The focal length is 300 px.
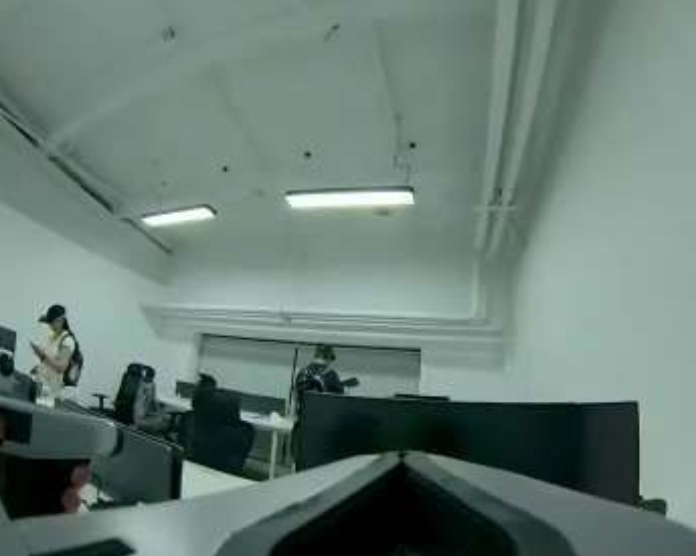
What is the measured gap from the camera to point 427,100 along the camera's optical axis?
2.272 metres

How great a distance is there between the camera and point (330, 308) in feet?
12.970

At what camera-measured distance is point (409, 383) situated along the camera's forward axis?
3571 millimetres

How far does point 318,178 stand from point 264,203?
3.048ft

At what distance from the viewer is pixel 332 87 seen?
2.360 m

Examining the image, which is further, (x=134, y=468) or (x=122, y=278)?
(x=122, y=278)

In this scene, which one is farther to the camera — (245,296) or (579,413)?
(245,296)

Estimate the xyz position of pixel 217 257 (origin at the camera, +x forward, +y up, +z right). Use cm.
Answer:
(496.4, 34.8, -212.8)

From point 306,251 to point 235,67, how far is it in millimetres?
2501

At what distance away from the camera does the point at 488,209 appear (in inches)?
95.53

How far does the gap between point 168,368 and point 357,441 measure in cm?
539.4

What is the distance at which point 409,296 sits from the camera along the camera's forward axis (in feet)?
11.928

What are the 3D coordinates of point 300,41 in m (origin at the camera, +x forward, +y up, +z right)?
(2.004, 1.725, -0.400)

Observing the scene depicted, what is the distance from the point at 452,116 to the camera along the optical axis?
2.356 m

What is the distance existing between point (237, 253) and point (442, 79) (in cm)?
381.4

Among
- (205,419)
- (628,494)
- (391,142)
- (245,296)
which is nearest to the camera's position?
(628,494)

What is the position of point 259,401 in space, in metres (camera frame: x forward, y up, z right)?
(3.997, -1.656, -1.245)

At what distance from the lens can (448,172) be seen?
2891 millimetres

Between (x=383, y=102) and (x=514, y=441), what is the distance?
2.633 m

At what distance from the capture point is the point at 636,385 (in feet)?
2.634

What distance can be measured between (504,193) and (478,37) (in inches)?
46.14

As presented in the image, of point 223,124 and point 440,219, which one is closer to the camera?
point 223,124

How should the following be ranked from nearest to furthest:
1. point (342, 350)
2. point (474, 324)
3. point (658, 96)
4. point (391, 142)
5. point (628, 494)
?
point (628, 494) < point (658, 96) < point (391, 142) < point (474, 324) < point (342, 350)
